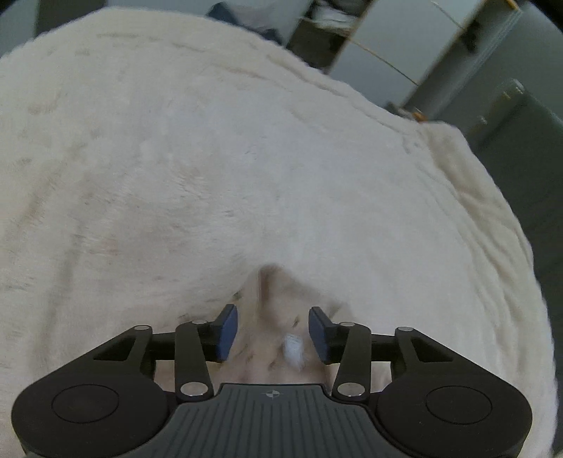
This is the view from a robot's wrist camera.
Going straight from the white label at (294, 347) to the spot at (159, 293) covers 13.6 cm.
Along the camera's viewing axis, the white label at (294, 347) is 22.6 cm out.
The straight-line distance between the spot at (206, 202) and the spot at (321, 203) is 18.7 cm.
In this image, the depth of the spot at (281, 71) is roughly 69.0 cm.
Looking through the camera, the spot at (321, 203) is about 41.2 cm away.
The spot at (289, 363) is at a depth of 21.5 cm.
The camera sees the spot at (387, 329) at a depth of 33.3 cm.
